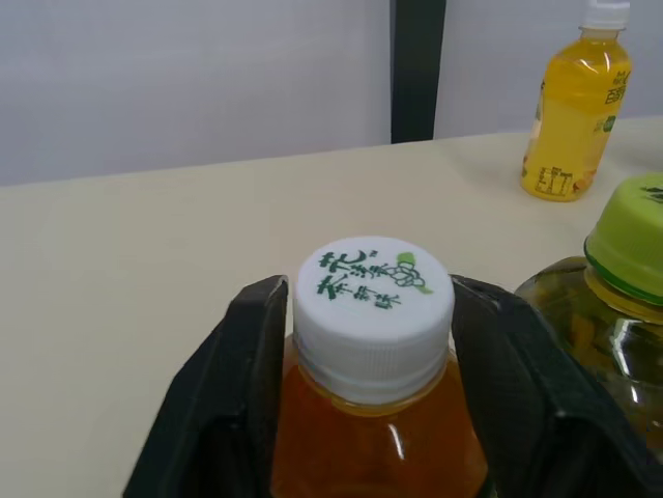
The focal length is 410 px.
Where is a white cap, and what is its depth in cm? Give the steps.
Location: (374, 296)
Endpoints: (294, 320), (451, 320)
Size in the image = 451 - 294 = 157 px
Actual size: about 3.0 cm
Distance from the camera = focal length * actual size / size in the image = 410 * 3.0 / 157 = 7.8 cm
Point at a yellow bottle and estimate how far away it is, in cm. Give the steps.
Location: (585, 80)
Endpoints: (542, 87), (618, 110)
Size in the image = sqrt((618 - 542)^2 + (110 - 87)^2) = 79 px
Actual size: about 6.2 cm
Distance from the camera = focal length * actual size / size in the image = 410 * 6.2 / 79 = 32.2 cm
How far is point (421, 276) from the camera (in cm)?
8.7
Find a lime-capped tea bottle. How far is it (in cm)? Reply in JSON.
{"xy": [599, 298], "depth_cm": 9.6}
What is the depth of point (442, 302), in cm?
8.1
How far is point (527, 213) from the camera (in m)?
0.370
